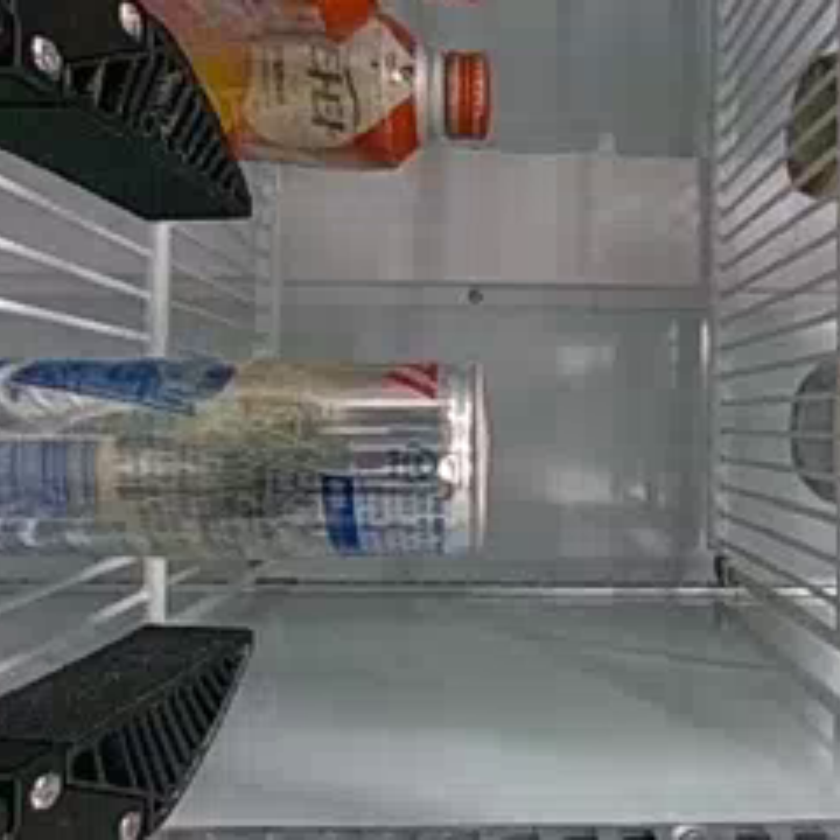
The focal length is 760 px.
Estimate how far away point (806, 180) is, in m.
0.351
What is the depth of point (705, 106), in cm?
48.5
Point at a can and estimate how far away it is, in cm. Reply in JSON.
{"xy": [113, 456], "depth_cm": 18.6}
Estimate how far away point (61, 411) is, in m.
0.188
